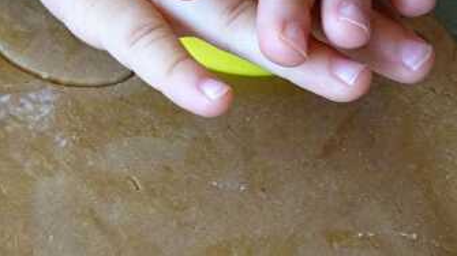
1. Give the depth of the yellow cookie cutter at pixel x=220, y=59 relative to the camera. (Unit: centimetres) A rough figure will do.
~33 cm
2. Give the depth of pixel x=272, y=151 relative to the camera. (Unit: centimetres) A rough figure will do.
~31 cm
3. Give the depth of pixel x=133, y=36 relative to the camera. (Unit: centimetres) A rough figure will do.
~30 cm
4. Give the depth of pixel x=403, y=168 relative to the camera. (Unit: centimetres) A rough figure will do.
~31 cm
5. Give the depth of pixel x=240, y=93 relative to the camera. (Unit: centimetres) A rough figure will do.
~32 cm
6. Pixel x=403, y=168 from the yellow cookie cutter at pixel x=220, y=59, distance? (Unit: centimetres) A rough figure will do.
~6 cm
